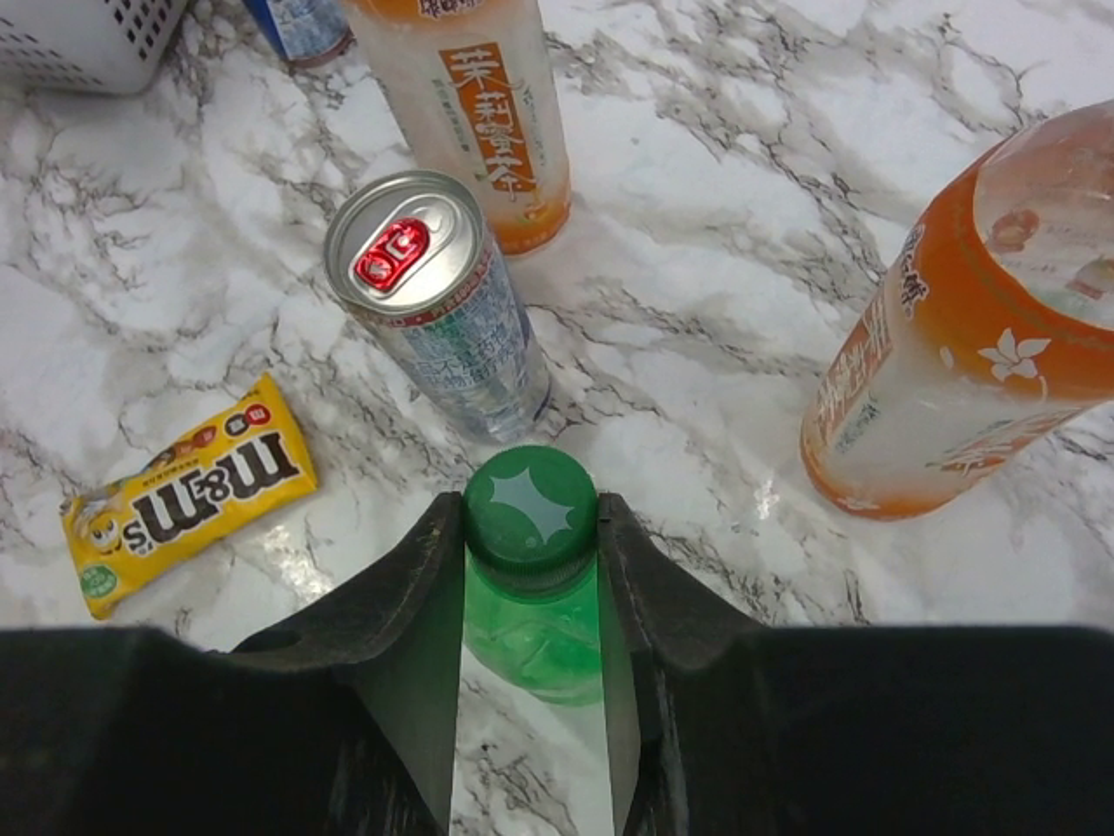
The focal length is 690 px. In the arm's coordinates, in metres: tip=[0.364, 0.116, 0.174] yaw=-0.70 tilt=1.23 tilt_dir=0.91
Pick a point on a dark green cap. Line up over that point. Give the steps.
Dark green cap: at (531, 511)
Where the gripper would land: (533, 512)
Offset right in the image ≈ 0.001 m
Offset up in the image ≈ -0.003 m
Image right, in the arm's axes = (cos(yaw), sin(yaw)) = (cos(-0.70), sin(-0.70)) = (0.765, -0.644)
Image up, in the arm's axes = (-sin(yaw), cos(yaw)) = (0.644, 0.765)
Move = offset right × image right + offset up × image up = 0.001 × (0.765, -0.644) + (-0.003) × (0.644, 0.765) = (-0.001, -0.003) m
Goal = tip + move = (0.364, 0.116) + (-0.001, -0.003) = (0.363, 0.113) m
Length of the move = √((-0.001)² + (-0.003)²) = 0.003 m
Already lined up (within 0.02 m)? 0.003 < 0.02, so yes
